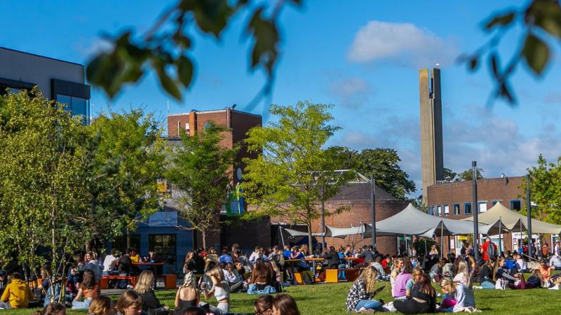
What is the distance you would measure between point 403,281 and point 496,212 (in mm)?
22319

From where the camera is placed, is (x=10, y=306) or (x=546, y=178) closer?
(x=10, y=306)

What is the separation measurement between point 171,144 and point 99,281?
111 feet

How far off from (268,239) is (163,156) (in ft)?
64.4

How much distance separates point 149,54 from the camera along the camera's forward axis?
2518 millimetres

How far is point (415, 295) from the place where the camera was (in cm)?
1884

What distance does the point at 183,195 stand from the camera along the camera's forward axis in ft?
191

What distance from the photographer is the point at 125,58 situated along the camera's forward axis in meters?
2.43

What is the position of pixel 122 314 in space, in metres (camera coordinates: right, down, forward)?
(-2.06, 2.05, 11.69)

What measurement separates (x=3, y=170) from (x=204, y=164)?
111 feet

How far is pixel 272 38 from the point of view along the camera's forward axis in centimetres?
237

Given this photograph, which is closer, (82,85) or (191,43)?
(191,43)

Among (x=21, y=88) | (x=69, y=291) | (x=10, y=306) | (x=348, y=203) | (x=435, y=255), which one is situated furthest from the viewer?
(x=348, y=203)

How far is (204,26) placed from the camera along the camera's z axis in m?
2.21

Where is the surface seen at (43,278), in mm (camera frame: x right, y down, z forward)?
(-6476, 3309, 24627)

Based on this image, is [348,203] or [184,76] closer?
[184,76]

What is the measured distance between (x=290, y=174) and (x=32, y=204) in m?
29.9

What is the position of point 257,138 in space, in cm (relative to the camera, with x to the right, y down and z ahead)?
(-133, -112, 5264)

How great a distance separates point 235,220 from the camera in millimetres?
64142

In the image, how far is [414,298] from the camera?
741 inches

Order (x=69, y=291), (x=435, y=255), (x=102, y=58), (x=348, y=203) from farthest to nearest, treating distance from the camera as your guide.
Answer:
(x=348, y=203)
(x=435, y=255)
(x=69, y=291)
(x=102, y=58)

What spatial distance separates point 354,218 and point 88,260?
47.3 m

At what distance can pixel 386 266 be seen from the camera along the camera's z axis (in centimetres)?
3991
